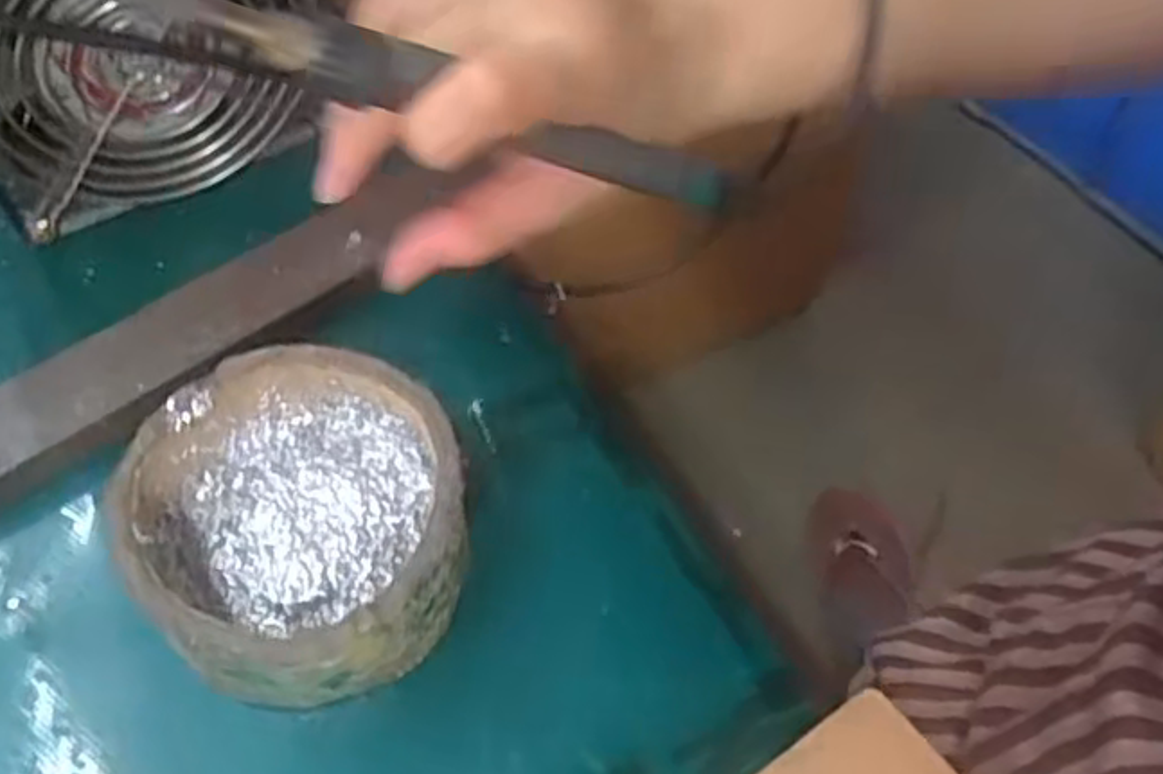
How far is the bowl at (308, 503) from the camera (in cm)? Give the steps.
Endpoints: (103, 522), (468, 522)
True span ≈ 9.9 cm
Span in pixels = 468 - 103 = 365 px
Focal length ≈ 1070 px
Depth = focal length × true span / span in pixels = 1070 × 9.9 / 365 = 29.0 cm
